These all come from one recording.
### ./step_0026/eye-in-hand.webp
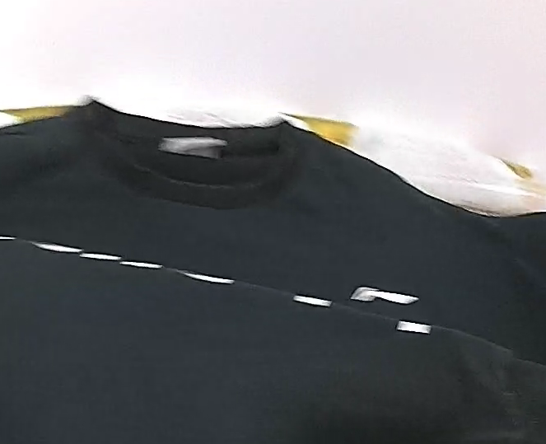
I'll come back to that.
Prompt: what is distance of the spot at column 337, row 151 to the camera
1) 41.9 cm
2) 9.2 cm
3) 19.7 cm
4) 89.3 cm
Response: 1) 41.9 cm

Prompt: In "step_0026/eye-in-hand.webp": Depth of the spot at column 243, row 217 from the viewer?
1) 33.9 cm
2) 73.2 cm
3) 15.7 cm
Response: 1) 33.9 cm

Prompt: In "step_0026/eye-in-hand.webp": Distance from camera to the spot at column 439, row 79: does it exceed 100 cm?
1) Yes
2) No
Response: 2) No

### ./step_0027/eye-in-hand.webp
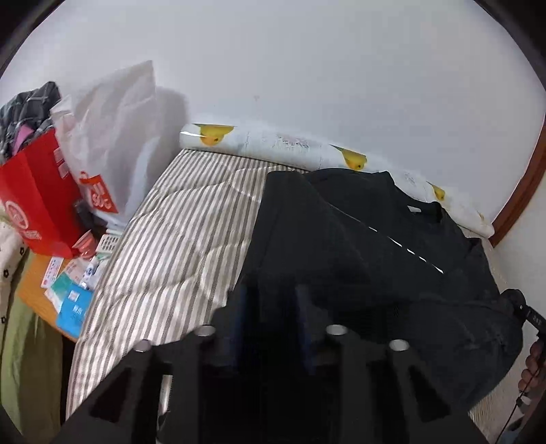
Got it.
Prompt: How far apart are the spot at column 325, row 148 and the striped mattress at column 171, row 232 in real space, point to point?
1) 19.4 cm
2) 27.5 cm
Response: 2) 27.5 cm

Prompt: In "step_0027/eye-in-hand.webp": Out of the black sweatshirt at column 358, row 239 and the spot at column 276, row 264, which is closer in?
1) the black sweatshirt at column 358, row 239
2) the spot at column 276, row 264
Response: 2) the spot at column 276, row 264

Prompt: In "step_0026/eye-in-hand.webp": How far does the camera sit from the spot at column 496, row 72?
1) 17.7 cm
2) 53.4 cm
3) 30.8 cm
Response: 2) 53.4 cm

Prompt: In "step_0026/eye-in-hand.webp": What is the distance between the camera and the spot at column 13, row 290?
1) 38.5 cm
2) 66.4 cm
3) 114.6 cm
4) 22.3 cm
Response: 4) 22.3 cm

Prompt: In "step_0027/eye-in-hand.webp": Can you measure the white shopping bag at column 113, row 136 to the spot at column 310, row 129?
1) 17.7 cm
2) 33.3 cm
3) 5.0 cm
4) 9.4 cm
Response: 2) 33.3 cm

